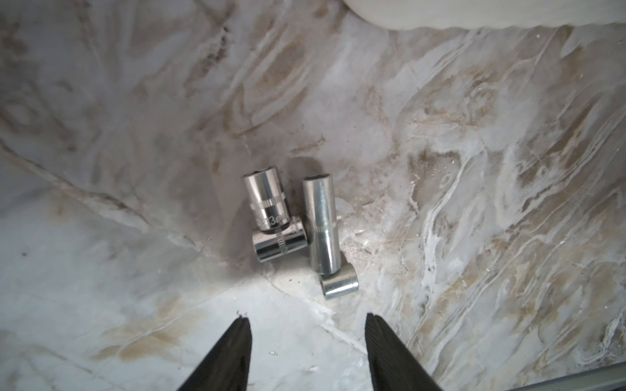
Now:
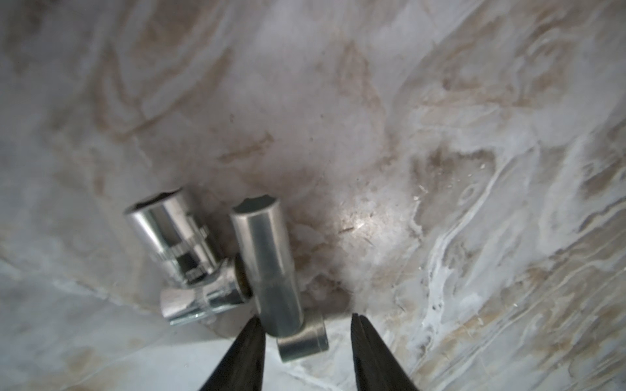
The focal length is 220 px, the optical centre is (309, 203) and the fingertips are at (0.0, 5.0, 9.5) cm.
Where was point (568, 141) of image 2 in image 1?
[504, 148]
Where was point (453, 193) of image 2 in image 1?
[436, 179]
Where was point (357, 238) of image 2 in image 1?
[374, 209]
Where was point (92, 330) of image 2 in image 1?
[183, 278]
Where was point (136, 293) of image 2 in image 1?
[222, 247]
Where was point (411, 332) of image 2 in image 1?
[414, 290]
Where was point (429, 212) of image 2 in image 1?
[421, 193]
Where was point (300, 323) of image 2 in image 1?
[338, 267]
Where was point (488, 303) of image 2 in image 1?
[468, 267]
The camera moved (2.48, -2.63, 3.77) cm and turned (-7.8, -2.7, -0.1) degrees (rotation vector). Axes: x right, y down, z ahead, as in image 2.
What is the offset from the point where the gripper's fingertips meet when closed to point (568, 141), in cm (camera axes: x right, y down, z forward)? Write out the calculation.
Same point in image 1: (504, 148)
Lens distortion: small
Without the rotation = (504, 148) rotated by (7.8, 2.7, 0.1) degrees = (533, 112)
Disparity in x = 533 - 568 = -35 px
Pixels from centre = 533 - 309 = 224 px
Depth = (focal length * move right - pixels from centre * move ahead) / disparity = (220 * 2.48 - 224 * 3.77) / (-35) = (545.6 - 844.48) / (-35) = -298.88 / (-35) = 8.5 cm
Right of the camera ~ 10.0 cm
Down from the camera ~ -2.2 cm
Offset = (right, down, depth) - fingertips = (10.0, -2.2, 8.5) - (0.0, 5.0, 9.5) = (10.0, -7.2, -1.0) cm
Between the fingers? no
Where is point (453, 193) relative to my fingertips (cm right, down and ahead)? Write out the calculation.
Same point in image 1: (436, 179)
Lens distortion: small
Without the rotation = (436, 179) rotated by (7.8, 2.7, 0.1) degrees = (454, 147)
Disparity in y = 147 - 193 = -46 px
Pixels from centre = 147 - 203 = -56 px
Depth = (focal length * move down - pixels from centre * move ahead) / disparity = (220 * (-2.63) - (-56) * 3.77) / (-46) = (-578.6 - (-211.12)) / (-46) = -367.48 / (-46) = 8.0 cm
Right of the camera = (x - centre x) * depth / focal length = (453 - 309) * 8.0 / 220 = 5.2 cm
Down from the camera = (y - centre y) * depth / focal length = (193 - 203) * 8.0 / 220 = -0.4 cm
Offset = (right, down, depth) - fingertips = (5.2, -0.4, 8.0) - (0.0, 5.0, 9.5) = (5.2, -5.4, -1.5) cm
Between the fingers? no
